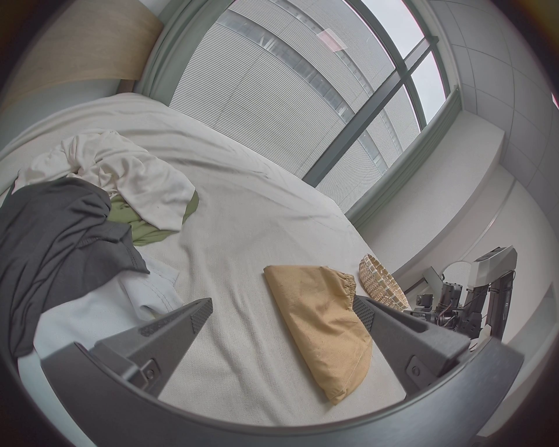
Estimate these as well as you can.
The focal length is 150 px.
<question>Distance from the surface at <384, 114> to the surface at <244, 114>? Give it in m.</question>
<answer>About 1.303 m.</answer>
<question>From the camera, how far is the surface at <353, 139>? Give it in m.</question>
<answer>Roughly 1.167 m from the viewpoint.</answer>
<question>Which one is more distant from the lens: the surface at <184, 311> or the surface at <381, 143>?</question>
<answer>the surface at <381, 143></answer>
